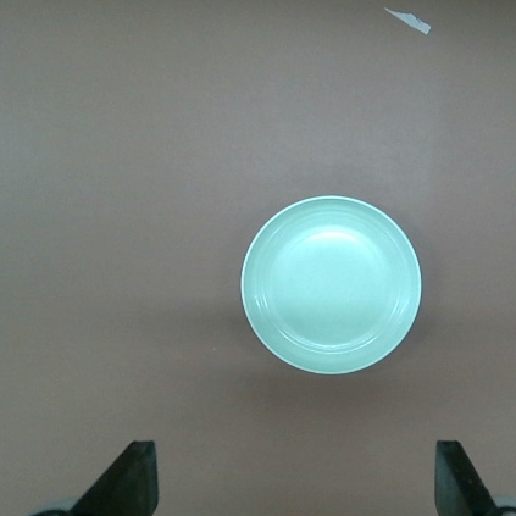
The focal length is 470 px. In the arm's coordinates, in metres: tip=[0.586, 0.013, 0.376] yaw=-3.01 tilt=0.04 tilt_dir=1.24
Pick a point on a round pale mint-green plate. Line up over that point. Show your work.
Round pale mint-green plate: at (329, 270)
Going straight down, the gripper lands at: (324, 285)
Error right in the image ≈ 0.006 m
Error up in the image ≈ 0.017 m
Image right, in the arm's axes = (cos(yaw), sin(yaw)) = (cos(-3.01), sin(-3.01)) = (-0.991, -0.131)
Image up, in the arm's axes = (-sin(yaw), cos(yaw)) = (0.131, -0.991)
Move = error right * image right + error up * image up = 0.006 * (-0.991, -0.131) + 0.017 * (0.131, -0.991) = (-0.004, -0.018) m
Goal = tip + move = (0.586, 0.013) + (-0.004, -0.018) = (0.582, -0.005) m
Length of the move = sqrt((-0.004)^2 + (-0.018)^2) = 0.018 m
Lined up already (within 0.02 m)? 0.018 < 0.02, so yes
